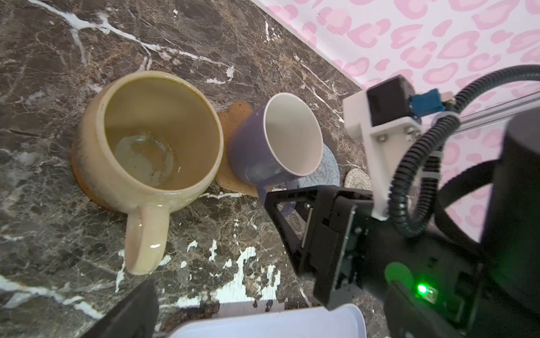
Operator: Relative to the camera, is the point at <192, 214> farther off than the point at <401, 276>?
Options: Yes | No
Robot: Yes
Operator: What's the camera depth reading for the point at <310, 149>?
Options: 0.283 m | 0.083 m | 0.045 m | 0.153 m
Robot: 0.283 m
Operator: does the point at <226, 331> exceed 0.1 m in distance from the camera
Options: No | Yes
Robot: Yes
Operator: I'd like the distance from the camera to the point at <422, 150>.
Options: 0.194 m | 0.122 m
Robot: 0.122 m
Operator: How much distance separates the camera from the point at <397, 251>?
Options: 0.146 m | 0.083 m
Robot: 0.146 m
Operator: Camera distance of the point at <254, 68>?
Options: 0.371 m | 0.153 m | 0.098 m | 0.238 m
Robot: 0.371 m
